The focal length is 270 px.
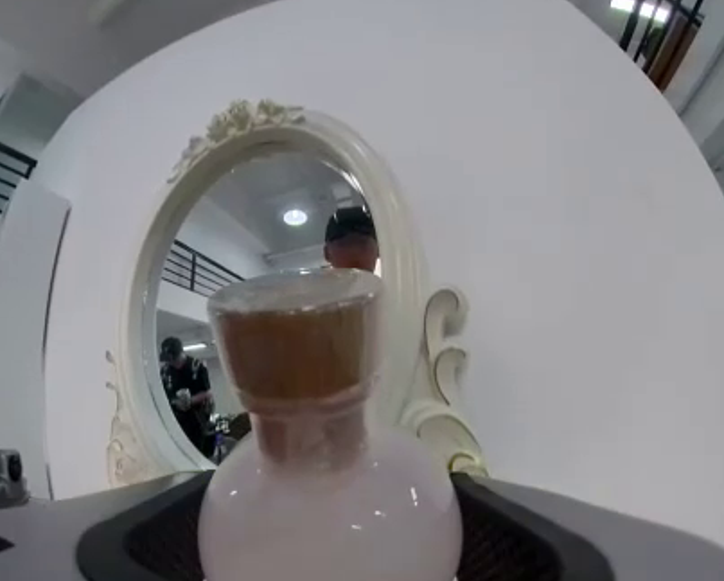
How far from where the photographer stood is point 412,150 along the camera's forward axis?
0.372 metres

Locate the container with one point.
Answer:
(327, 529)

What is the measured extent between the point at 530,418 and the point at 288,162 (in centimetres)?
51.1

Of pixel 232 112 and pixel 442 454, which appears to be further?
pixel 232 112

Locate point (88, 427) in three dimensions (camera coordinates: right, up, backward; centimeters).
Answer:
(-57.5, -26.4, -35.9)

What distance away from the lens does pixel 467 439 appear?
0.244 m

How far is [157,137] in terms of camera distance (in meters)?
0.545

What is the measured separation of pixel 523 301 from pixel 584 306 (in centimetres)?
7.8

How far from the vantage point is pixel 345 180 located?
392 millimetres

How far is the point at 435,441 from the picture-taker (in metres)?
0.251

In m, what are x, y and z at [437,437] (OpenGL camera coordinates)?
(0.081, -0.149, -0.251)

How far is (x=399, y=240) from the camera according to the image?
1.030ft

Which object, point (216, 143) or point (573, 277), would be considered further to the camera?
point (216, 143)

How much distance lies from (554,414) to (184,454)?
1.688 feet

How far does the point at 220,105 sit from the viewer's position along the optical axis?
511 mm

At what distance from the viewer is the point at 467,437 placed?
0.245 m

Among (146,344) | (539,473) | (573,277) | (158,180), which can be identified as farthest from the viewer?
(158,180)

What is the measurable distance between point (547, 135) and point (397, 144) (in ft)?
0.732
